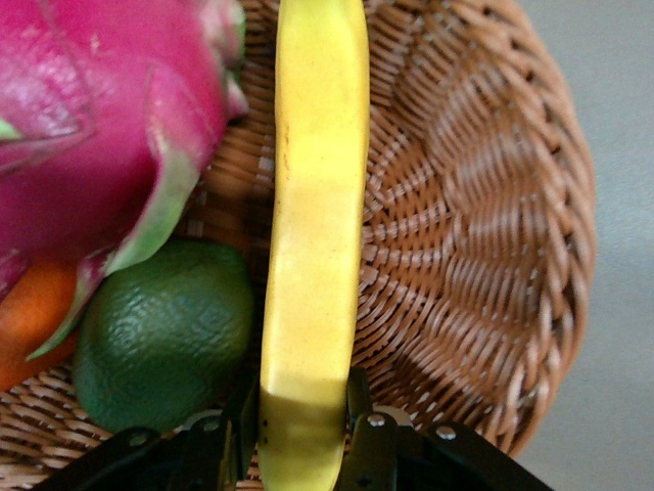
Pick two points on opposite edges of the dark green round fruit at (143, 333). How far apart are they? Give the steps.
Real size ≈ 6.4 cm
Endpoints: (81, 321), (244, 354)
Apparent size = √((244 − 81)² + (354 − 321)²) = 166 px
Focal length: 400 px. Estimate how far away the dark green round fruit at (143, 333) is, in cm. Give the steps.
Depth = focal length × real size / apparent size = 400 × 6.4 / 166 = 15.4 cm
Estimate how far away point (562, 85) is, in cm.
12.0
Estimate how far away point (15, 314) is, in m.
0.145
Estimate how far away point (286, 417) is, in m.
0.137
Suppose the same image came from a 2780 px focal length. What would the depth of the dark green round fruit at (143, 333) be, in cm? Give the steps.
Depth = focal length × real size / apparent size = 2780 × 6.4 / 166 = 107.2 cm
